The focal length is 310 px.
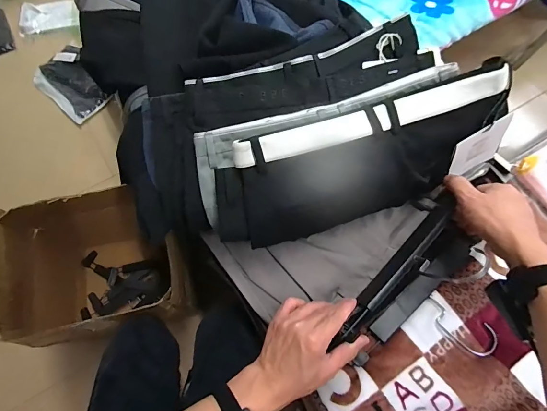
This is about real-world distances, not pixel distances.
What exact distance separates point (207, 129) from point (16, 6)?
1927 mm

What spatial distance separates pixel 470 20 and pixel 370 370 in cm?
89.4

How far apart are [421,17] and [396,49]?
0.468 meters

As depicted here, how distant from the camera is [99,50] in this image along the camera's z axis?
0.657m

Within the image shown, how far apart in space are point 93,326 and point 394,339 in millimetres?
597

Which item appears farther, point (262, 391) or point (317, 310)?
point (317, 310)

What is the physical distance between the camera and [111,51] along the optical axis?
65.5 centimetres

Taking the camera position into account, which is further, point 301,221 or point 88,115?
point 88,115

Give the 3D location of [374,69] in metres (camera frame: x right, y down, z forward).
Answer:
(0.143, -0.196, 0.466)

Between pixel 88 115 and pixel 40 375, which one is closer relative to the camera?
pixel 40 375

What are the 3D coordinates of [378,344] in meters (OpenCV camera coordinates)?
(0.151, 0.202, 0.469)

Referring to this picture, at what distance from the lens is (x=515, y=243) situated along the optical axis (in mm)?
373

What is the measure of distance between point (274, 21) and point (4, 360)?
1393 millimetres

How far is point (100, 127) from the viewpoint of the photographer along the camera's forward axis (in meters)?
1.322

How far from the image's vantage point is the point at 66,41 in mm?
1399

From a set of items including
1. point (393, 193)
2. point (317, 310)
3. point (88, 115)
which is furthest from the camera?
point (88, 115)

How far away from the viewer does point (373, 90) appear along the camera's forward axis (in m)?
0.455

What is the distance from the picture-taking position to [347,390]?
1.448 ft

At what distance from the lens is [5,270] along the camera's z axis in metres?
0.708

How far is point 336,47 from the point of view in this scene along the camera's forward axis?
477 mm

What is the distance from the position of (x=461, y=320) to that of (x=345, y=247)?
0.190 m

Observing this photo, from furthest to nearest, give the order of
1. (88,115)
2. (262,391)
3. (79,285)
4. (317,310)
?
1. (88,115)
2. (79,285)
3. (317,310)
4. (262,391)

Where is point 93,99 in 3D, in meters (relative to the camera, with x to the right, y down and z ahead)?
(-0.850, -0.499, 1.393)
